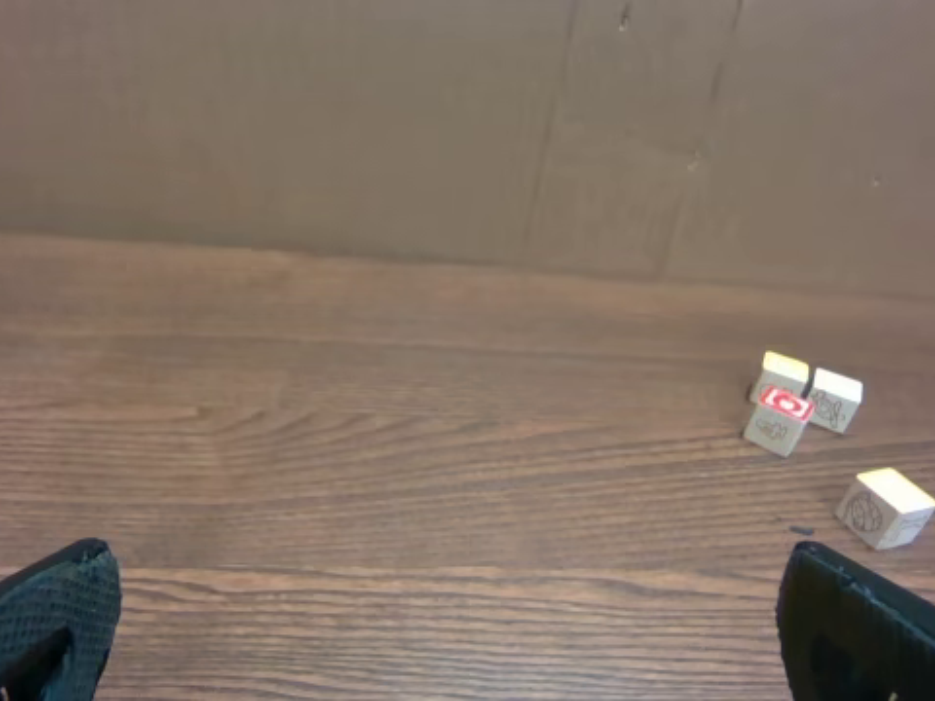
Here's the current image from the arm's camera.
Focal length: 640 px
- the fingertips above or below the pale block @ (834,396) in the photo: below
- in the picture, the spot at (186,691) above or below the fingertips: below
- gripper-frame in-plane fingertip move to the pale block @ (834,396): 27.1 centimetres right; 14.5 centimetres down
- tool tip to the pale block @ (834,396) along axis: 30.5 centimetres
